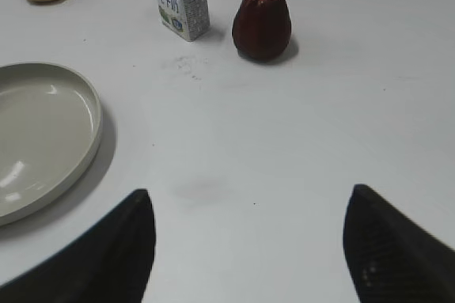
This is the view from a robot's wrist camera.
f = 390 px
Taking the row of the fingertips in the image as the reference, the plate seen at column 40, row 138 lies above it.
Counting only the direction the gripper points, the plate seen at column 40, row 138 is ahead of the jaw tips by 294 millimeters.
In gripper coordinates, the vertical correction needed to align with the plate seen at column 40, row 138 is 102 millimeters down.
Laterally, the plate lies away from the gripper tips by 223 millimeters left.
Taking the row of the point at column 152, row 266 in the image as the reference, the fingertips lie above it.
